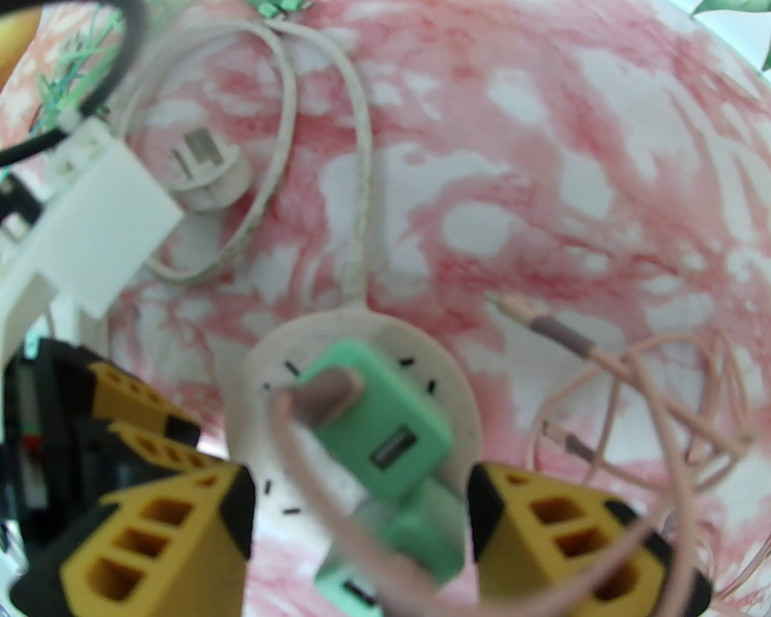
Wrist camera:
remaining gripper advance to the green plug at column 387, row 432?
Approx. 1.0 inches.
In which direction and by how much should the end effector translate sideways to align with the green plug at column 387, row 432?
My estimate is 0.2 inches right.
